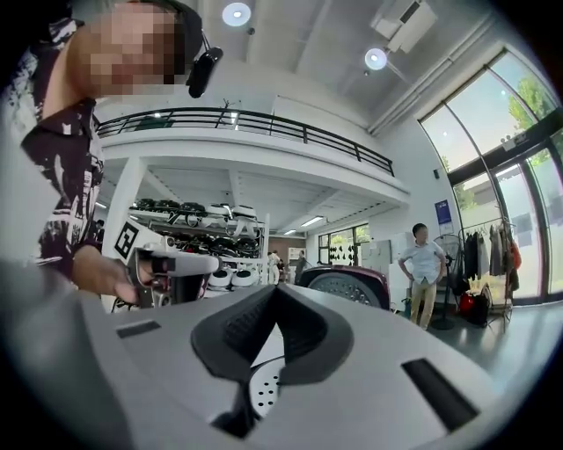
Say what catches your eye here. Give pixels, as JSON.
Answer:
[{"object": "tray", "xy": [261, 387]}]

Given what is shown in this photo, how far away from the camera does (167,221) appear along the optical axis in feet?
4.126

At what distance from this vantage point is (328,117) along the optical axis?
2901 mm

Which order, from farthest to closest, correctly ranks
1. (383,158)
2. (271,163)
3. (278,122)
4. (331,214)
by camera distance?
(331,214)
(383,158)
(278,122)
(271,163)

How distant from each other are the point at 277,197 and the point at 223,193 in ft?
4.441

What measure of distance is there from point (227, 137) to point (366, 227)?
14.948 feet

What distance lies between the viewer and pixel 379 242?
2.847 m

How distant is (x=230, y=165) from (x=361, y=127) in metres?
4.091

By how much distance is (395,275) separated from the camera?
87.07 inches

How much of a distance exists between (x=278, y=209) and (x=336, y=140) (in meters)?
2.423

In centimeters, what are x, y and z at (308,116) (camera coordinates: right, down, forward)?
(68.7, -255.5, 272.6)

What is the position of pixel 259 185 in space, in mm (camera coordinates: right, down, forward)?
(-444, -730, 2714)

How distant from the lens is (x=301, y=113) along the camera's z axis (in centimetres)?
269.3

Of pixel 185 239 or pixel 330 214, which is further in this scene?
pixel 330 214

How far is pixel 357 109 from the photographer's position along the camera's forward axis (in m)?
3.095

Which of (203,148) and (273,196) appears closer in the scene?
(203,148)

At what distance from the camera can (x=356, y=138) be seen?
9.661 ft

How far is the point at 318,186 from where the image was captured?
2676 millimetres
